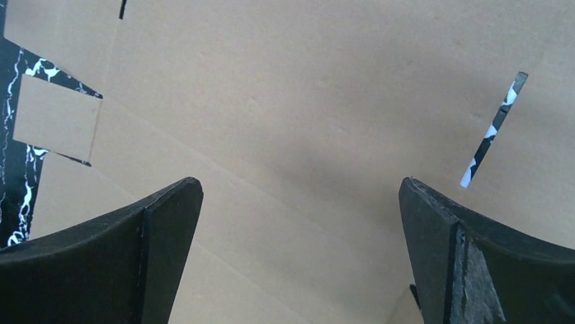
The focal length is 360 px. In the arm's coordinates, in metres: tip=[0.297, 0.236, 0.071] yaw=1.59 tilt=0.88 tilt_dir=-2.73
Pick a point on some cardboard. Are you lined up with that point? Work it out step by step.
Cardboard: at (302, 67)
Where the gripper would land, going straight down: (344, 167)
Offset right in the image ≈ -0.025 m
Offset up in the image ≈ 0.056 m
Image right, in the arm's axes = (cos(yaw), sin(yaw)) = (cos(1.59), sin(1.59)) = (-0.019, 1.000)
Image up, in the arm's axes = (-sin(yaw), cos(yaw)) = (-1.000, -0.019)
Move = offset right × image right + offset up × image up = -0.025 × (-0.019, 1.000) + 0.056 × (-1.000, -0.019) = (-0.056, -0.026) m
Target = tip + move = (0.297, 0.236) + (-0.056, -0.026) = (0.241, 0.210) m
Distance to move = √((-0.056)² + (-0.026)²) = 0.062 m
Lined up (within 0.02 m)? 0.062 ≥ 0.02, so no
